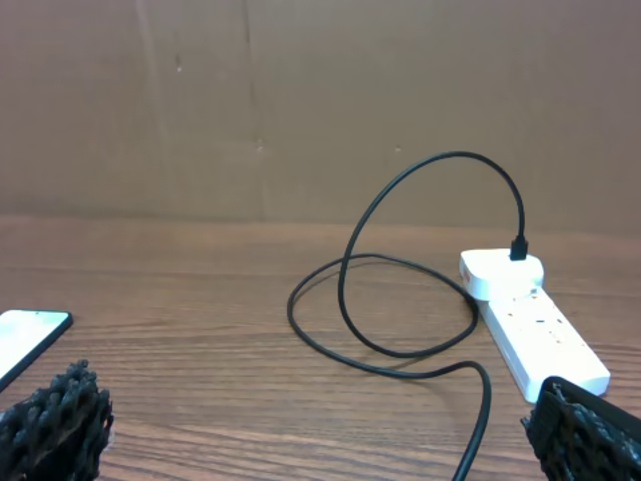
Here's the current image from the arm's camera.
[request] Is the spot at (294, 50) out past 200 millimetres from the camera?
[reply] yes
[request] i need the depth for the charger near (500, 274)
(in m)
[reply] 0.391 metres from the camera.
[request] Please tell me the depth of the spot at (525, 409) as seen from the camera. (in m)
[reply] 0.315 metres from the camera.
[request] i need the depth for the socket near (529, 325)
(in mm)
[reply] About 362 millimetres.
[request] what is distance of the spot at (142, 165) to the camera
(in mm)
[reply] Around 646 millimetres.
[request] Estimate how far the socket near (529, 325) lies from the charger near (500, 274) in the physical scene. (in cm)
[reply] Estimated: 5.2 centimetres.
